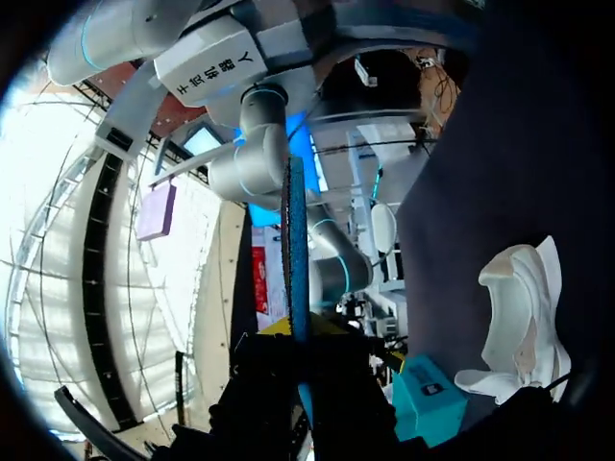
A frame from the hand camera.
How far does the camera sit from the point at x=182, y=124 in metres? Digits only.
2.08
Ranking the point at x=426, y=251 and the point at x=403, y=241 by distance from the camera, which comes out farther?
point at x=403, y=241
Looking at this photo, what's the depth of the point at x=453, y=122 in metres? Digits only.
0.30
